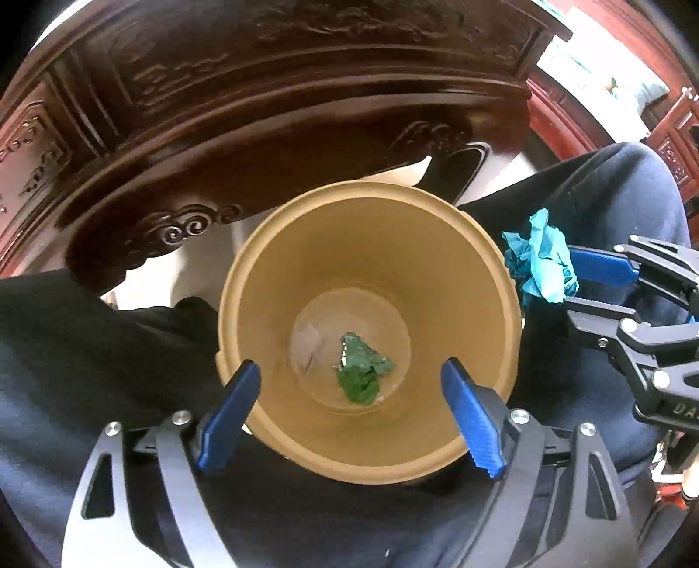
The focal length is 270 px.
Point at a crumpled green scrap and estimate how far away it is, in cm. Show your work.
Location: (361, 369)
Edges: (345, 395), (370, 347)
Size in the image = √((370 - 345)² + (395 - 347)²) = 54 px
Actual size ≈ 9.3 cm
Distance = focal length × actual size / size in the image = 270 × 9.3 / 54 = 46.5 cm
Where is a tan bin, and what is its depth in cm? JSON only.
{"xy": [489, 262], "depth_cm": 25.2}
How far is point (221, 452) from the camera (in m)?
0.068
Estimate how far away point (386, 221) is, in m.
0.305
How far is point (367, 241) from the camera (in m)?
0.353
